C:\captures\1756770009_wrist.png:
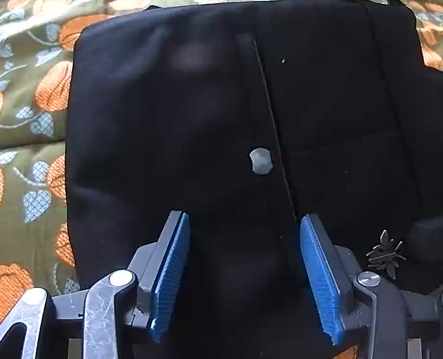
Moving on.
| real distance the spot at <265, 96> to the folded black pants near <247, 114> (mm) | 14 |
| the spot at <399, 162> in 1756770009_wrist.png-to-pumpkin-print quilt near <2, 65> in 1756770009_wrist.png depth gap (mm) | 38 |
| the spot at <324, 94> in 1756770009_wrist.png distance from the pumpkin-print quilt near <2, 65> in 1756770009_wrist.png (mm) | 255 |
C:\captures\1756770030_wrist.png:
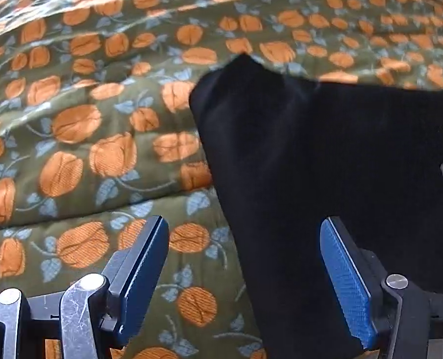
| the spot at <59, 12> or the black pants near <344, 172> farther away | spot at <59, 12> |
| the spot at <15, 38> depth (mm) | 362 |
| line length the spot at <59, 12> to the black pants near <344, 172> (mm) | 470 |
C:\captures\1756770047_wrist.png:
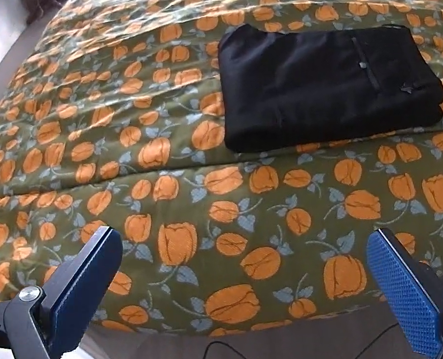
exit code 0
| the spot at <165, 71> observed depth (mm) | 508 |
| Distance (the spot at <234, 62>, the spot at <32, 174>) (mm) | 385 |
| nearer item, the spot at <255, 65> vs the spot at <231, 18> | spot at <255, 65> |
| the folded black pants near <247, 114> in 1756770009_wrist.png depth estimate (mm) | 150 |
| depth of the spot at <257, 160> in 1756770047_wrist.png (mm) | 378 |
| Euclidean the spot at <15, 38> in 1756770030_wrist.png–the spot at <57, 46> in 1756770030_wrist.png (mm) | 105 |
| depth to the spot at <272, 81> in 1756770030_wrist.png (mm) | 279 |
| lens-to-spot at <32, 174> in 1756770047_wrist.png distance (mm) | 442 |
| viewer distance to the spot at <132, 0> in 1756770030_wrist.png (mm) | 403 |
